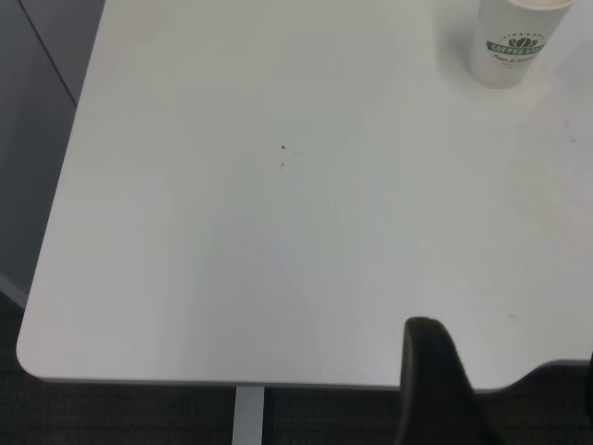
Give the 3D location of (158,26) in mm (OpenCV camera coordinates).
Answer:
(-161, -228, 643)

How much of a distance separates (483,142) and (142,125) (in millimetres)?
345

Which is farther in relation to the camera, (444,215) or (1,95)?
(1,95)

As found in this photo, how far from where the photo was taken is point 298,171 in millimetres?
557

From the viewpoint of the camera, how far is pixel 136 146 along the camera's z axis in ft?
1.878

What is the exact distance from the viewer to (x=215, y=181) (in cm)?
55.4

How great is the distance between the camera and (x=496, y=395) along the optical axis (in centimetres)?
122.4

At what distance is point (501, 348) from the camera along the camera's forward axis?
1.570 feet

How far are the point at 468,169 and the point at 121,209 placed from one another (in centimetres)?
33.6

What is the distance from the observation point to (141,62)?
620 mm

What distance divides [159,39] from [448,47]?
0.318 meters

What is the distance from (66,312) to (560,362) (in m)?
0.421

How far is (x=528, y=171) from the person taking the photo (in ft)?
1.820

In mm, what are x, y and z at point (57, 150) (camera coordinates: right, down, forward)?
(-454, -146, 1063)

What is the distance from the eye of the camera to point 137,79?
0.610 meters

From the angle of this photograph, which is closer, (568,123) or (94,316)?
(94,316)

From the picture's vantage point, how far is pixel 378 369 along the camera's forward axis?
1.549ft

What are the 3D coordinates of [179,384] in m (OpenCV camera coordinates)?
(-0.105, 0.132, 0.485)

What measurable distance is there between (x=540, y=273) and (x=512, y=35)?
0.220m

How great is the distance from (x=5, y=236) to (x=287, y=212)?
1.793 feet

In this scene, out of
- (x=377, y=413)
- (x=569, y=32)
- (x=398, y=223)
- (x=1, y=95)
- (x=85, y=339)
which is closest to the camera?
(x=85, y=339)

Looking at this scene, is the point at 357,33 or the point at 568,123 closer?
the point at 568,123

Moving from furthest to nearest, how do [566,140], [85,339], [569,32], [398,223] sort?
1. [569,32]
2. [566,140]
3. [398,223]
4. [85,339]
